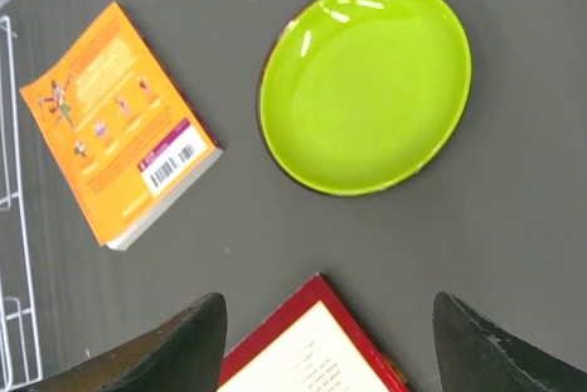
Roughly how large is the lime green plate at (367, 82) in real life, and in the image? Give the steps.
Physical span ≈ 15.3 cm
Edge pixels: (283, 169), (446, 5)
Apparent span = sqrt((446 - 283)^2 + (169 - 5)^2) = 231 px
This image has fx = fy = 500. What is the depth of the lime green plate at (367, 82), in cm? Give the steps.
Depth = focal length * physical span / apparent span = 500 * 15.3 / 231 = 33.1 cm
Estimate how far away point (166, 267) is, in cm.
41.0
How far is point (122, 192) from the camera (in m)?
0.416
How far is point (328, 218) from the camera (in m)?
0.361
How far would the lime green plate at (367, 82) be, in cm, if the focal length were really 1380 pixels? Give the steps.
Depth = focal length * physical span / apparent span = 1380 * 15.3 / 231 = 91.4 cm
